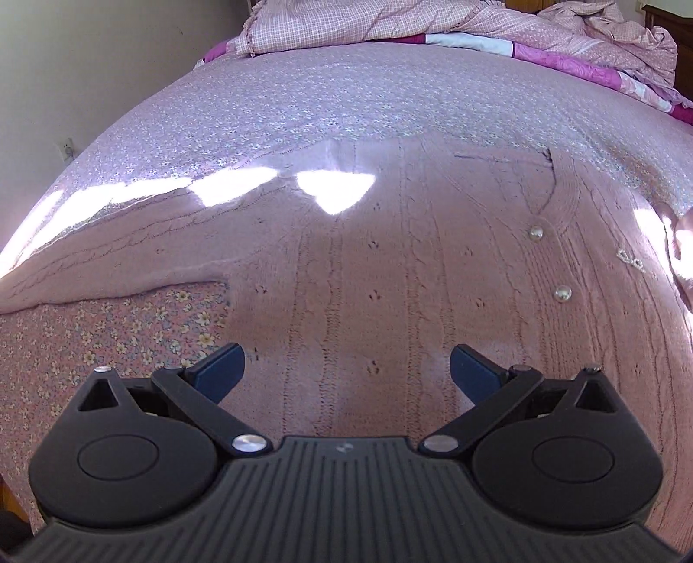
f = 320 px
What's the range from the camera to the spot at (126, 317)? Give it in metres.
0.220 metres
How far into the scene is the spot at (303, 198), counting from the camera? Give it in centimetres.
28.9 centimetres
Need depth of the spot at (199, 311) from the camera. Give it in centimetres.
21.9 centimetres
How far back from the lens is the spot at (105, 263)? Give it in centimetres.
25.7 centimetres
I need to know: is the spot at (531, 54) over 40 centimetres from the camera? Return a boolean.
true
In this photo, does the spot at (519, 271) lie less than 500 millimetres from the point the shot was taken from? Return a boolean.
true
